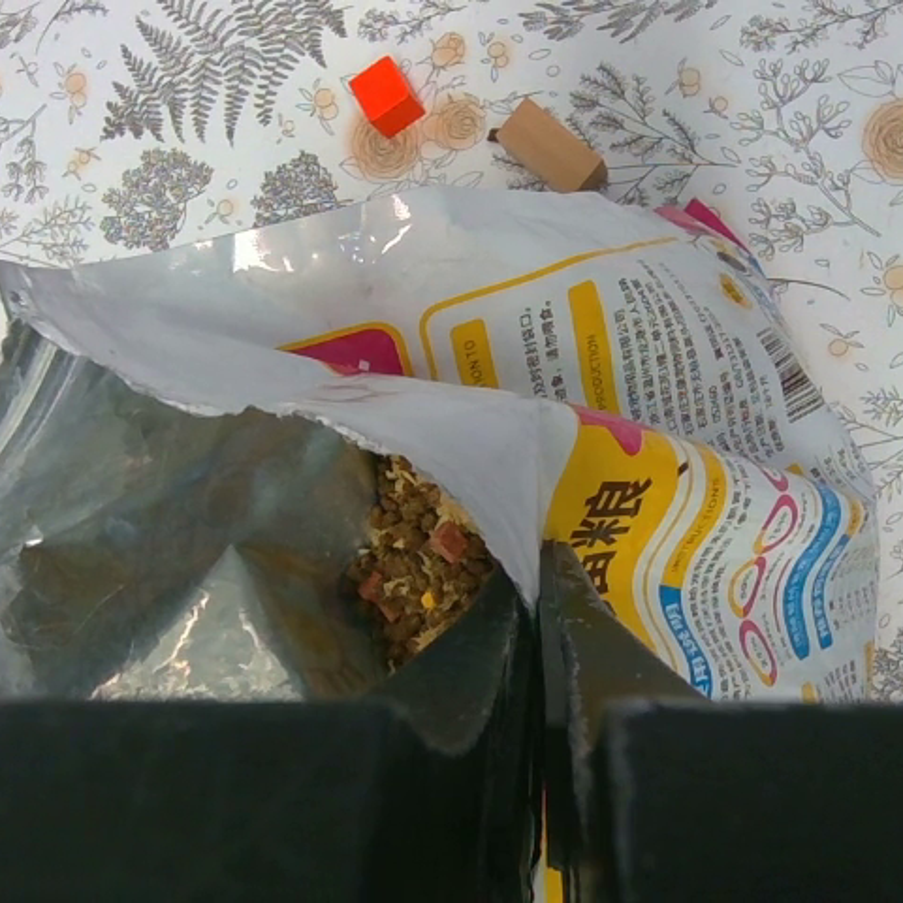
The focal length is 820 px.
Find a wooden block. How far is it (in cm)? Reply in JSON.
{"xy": [538, 142], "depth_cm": 39.2}
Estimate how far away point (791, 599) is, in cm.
21.6
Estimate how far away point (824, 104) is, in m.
0.391
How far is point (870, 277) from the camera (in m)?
0.390
